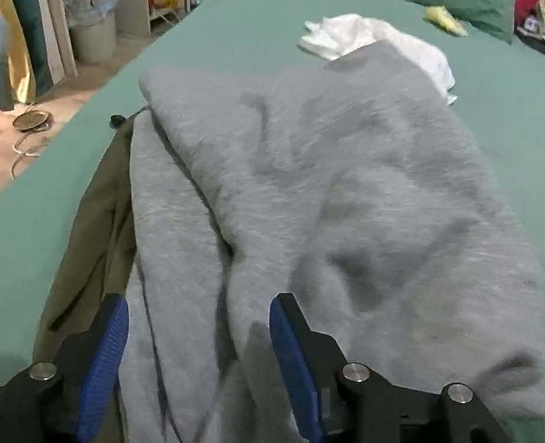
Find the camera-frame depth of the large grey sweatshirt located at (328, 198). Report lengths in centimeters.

roughly 17.7 centimeters

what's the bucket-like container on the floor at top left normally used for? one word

Storage

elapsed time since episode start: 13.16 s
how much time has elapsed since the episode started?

13.16 s have elapsed since the episode started.

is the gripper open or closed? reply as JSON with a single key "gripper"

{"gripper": "open"}

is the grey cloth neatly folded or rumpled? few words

rumpled, not neatly folded

